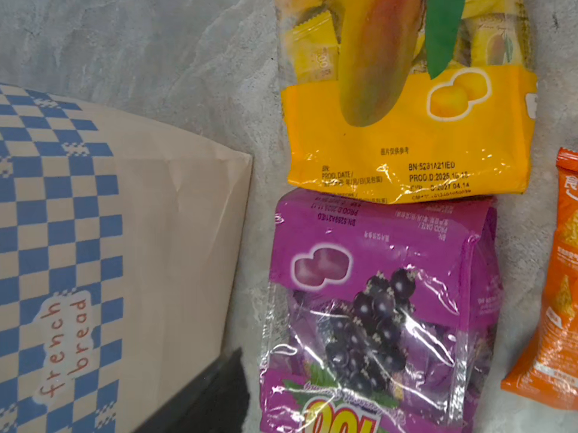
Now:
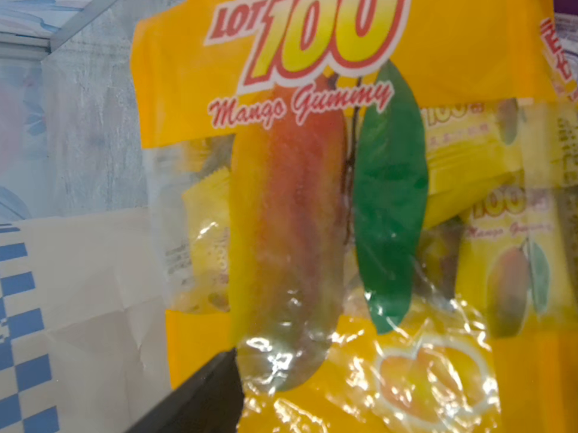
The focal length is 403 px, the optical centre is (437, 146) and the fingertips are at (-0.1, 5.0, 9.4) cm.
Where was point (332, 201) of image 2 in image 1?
[414, 8]
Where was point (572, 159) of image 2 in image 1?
[521, 3]
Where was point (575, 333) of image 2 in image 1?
[524, 72]
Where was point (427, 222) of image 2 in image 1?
[463, 15]
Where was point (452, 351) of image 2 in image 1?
[472, 74]
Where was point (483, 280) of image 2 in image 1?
[485, 46]
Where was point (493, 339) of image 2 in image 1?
[490, 70]
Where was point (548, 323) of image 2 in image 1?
[513, 64]
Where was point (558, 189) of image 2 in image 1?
[516, 16]
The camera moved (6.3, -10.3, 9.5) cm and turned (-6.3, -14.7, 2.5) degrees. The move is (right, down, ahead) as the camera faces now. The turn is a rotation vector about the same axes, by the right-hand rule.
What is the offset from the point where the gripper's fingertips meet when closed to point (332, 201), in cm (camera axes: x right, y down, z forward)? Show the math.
Same point in image 1: (414, 8)
Lens distortion: small, but non-square pixels can throw off triangulation
Estimated depth: about 10.2 cm
Right of the camera = (x - centre x) * depth / focal length = (332 - 437) * 10.2 / 403 = -2.7 cm
Down from the camera = (y - centre y) * depth / focal length = (201 - 146) * 10.2 / 403 = 1.4 cm
Offset = (right, down, depth) - fingertips = (-2.7, 1.4, 10.2) - (-0.1, 5.0, 9.4) = (-2.6, -3.6, 0.8) cm
Would closing now pinch that exact spot? no
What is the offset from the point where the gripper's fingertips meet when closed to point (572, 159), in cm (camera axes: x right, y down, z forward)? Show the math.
Same point in image 1: (521, 3)
Lens distortion: small, but non-square pixels can throw off triangulation
Estimated depth: about 9.5 cm
Right of the camera = (x - centre x) * depth / focal length = (572 - 437) * 9.5 / 403 = 3.2 cm
Down from the camera = (y - centre y) * depth / focal length = (159 - 146) * 9.5 / 403 = 0.3 cm
Offset = (right, down, depth) - fingertips = (3.2, 0.3, 9.5) - (-0.1, 5.0, 9.4) = (3.3, -4.7, 0.1) cm
Would closing now pinch that exact spot? no
